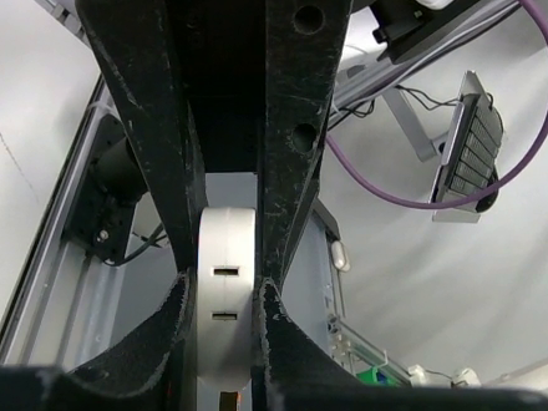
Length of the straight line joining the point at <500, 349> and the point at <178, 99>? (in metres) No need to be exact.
about 1.56 m

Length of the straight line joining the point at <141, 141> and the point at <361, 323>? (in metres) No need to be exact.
about 1.34 m

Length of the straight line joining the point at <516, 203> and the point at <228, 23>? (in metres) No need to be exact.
about 1.14 m

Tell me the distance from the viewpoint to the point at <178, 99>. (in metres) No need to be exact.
about 0.14 m

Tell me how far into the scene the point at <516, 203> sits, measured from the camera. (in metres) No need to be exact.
about 1.13 m

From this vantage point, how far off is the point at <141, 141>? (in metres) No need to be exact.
about 0.14 m

